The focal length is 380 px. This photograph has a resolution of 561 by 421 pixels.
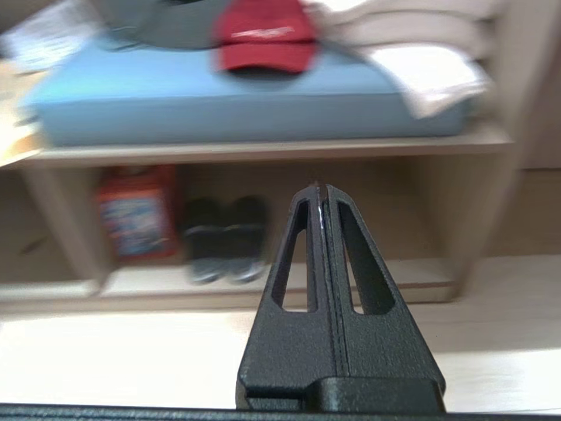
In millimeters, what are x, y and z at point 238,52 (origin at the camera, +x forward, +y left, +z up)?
(622, 69, 257)

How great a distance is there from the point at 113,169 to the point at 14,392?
49.3cm

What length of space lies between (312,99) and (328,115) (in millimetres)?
37

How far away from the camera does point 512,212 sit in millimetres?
1108

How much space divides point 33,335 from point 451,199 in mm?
981

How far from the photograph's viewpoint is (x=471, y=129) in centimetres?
65.5

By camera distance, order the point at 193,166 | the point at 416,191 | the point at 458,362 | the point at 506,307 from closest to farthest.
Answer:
the point at 458,362 < the point at 506,307 < the point at 416,191 < the point at 193,166

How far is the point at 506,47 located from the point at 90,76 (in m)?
0.69

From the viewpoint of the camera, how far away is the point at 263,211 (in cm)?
100.2

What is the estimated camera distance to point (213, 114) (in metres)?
0.61

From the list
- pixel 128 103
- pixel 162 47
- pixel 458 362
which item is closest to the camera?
pixel 128 103

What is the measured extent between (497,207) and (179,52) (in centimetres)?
65.4

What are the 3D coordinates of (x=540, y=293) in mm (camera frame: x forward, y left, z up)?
(904, -634, -203)

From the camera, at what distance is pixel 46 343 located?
2.736 ft

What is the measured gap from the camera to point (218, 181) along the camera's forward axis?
1.15 metres

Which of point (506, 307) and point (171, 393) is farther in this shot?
point (506, 307)

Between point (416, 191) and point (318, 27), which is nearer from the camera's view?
point (318, 27)

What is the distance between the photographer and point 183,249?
3.045 ft

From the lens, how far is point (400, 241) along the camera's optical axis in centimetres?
94.7

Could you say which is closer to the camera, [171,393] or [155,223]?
[171,393]

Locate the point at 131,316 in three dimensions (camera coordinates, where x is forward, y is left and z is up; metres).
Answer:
(0.885, 0.347, -0.247)

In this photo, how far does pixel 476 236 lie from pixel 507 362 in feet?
0.91

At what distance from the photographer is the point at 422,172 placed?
3.276ft
